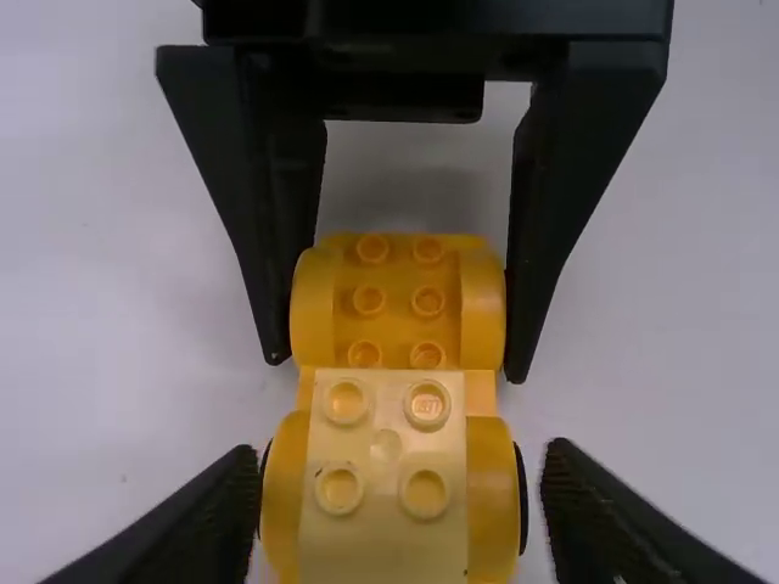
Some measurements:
hand move to the chassis @ 398,310: Left by 0.001 m, up by 0.013 m and forward by 0.044 m.
